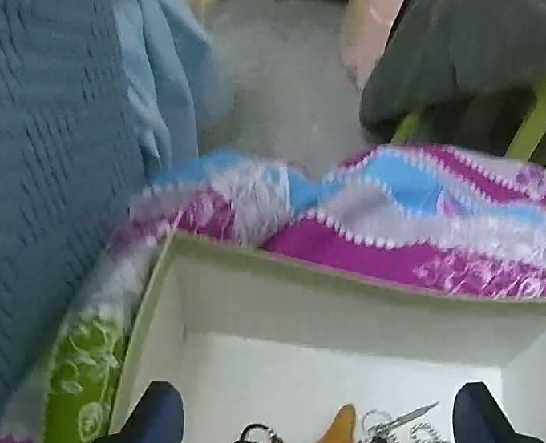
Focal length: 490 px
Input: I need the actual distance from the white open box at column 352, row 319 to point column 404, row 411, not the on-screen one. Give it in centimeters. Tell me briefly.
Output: Estimated: 8.6 cm.
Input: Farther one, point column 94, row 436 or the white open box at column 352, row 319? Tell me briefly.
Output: The white open box at column 352, row 319 is deeper.
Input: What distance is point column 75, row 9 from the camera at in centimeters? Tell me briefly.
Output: Depth: 21.6 cm.
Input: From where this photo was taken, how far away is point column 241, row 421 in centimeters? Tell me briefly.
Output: The camera is 29.6 cm from point column 241, row 421.
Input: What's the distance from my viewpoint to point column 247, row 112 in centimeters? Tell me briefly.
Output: 114.0 cm or so.
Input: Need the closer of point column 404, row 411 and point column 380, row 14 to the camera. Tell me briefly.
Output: Point column 404, row 411 is the nearer one.
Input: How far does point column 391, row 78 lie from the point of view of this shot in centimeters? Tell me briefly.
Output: Somewhere near 91.5 cm.
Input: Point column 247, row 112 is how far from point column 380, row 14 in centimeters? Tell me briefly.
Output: It comes to 38.5 cm.
